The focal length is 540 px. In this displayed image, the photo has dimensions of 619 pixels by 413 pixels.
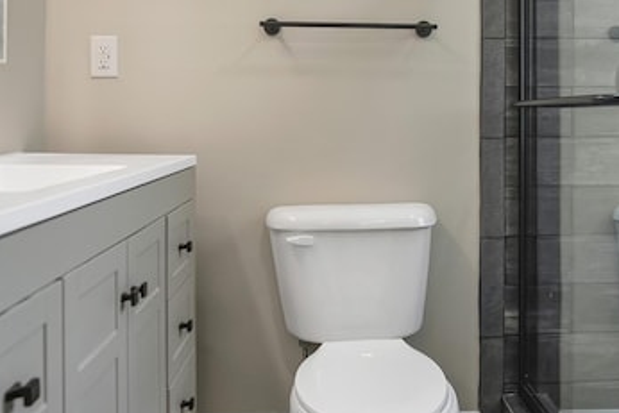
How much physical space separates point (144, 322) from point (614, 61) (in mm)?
1218

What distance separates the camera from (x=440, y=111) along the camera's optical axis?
174 centimetres

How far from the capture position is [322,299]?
1618 millimetres

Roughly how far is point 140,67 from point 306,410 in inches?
45.8

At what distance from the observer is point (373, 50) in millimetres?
1723

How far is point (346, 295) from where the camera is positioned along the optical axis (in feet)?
5.29

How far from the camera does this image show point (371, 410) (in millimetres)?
1226

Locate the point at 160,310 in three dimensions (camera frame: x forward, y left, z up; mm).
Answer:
(1337, 343, -236)

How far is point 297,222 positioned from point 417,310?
1.47ft

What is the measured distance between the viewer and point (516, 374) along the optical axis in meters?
1.83

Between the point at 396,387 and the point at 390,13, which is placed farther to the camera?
the point at 390,13

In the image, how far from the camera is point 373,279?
1606 millimetres

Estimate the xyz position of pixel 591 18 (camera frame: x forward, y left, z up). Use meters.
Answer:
(1.30, -0.73, 0.48)

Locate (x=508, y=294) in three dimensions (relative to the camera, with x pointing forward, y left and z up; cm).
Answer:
(179, -67, -29)

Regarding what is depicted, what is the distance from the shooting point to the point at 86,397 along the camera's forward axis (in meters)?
0.98

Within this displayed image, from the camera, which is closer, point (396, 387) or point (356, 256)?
point (396, 387)

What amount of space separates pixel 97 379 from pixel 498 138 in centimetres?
133

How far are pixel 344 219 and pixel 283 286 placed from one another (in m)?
0.28

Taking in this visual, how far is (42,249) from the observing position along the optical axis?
811mm

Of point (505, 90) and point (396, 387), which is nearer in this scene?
point (396, 387)

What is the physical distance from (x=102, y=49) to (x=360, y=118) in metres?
0.86
